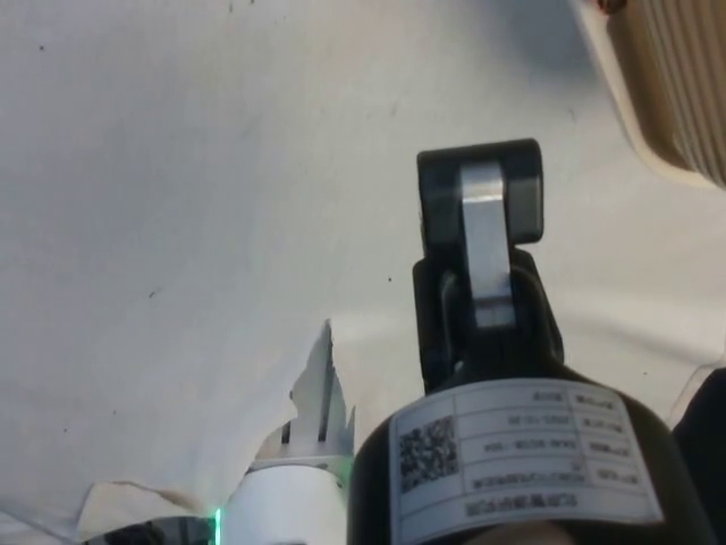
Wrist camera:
Looking at this photo, what's the depth of the point at (259, 273)?
578 millimeters.
Is the point at (267, 206) or is the point at (195, 351) the farther one from the camera?
The point at (195, 351).
Estimate depth: the point at (179, 476).
767 millimeters.
How far is the point at (289, 471) from where the picture was taken?
773 millimeters.
does the point at (581, 165) sit further than 780 millimeters away from the lens
No.
Find the depth of the point at (182, 185).
509 millimeters.
Distance, the point at (289, 471) to the point at (195, 351)?
212 millimeters.
